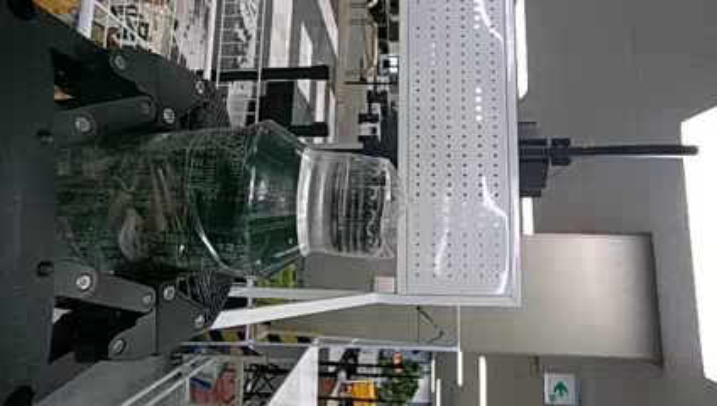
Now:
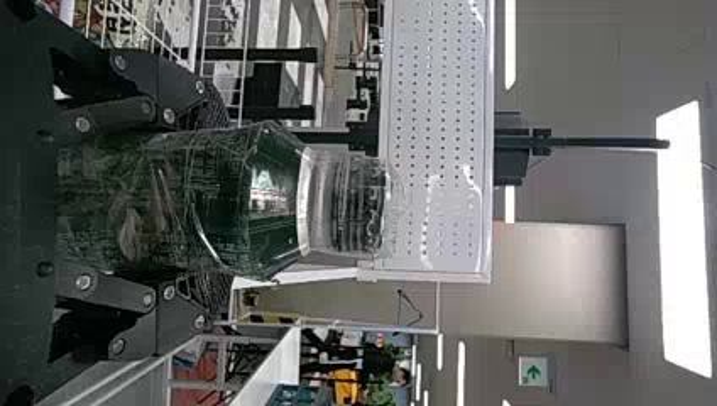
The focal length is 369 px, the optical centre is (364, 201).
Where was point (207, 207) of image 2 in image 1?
moved
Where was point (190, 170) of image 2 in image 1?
moved
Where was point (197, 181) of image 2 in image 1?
moved
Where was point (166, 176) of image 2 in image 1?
moved
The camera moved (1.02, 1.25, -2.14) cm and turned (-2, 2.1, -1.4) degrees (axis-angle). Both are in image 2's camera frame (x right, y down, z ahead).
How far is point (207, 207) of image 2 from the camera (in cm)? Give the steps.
In image 1: it moved, so can't triangulate
Depth by eye ≈ 11.5 cm
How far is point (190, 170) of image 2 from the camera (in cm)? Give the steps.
In image 1: it moved, so can't triangulate
Depth by eye ≈ 11.6 cm
